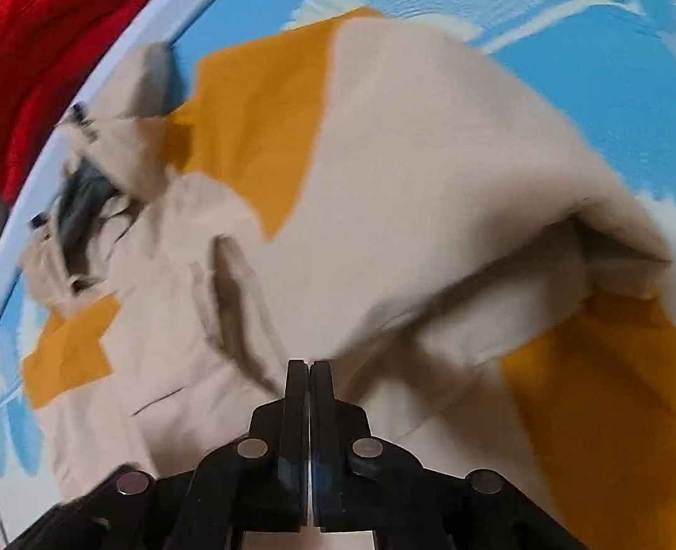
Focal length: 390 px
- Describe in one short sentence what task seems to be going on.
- The robot seems to be handling a piece of clothing, perhaps to fold or straighten it.
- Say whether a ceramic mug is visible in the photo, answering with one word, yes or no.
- No
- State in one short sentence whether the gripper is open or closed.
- The gripper is closed.
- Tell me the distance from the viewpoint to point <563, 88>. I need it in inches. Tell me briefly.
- Depth: 6.7 inches.
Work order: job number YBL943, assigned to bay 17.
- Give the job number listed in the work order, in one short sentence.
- The job number is YBL943.
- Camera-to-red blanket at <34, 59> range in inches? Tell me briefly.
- Roughly 14.9 inches.
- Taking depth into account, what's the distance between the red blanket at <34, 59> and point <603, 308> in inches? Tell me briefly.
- About 27.9 inches.
